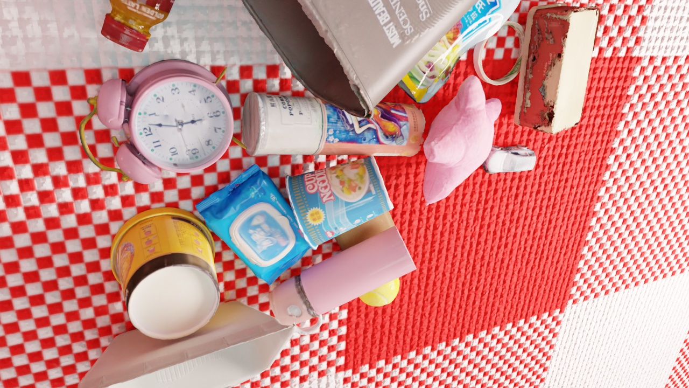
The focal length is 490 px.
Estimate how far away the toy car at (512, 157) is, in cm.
76.1
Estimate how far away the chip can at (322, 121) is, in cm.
59.5
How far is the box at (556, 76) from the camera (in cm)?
68.9
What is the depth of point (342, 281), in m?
0.640
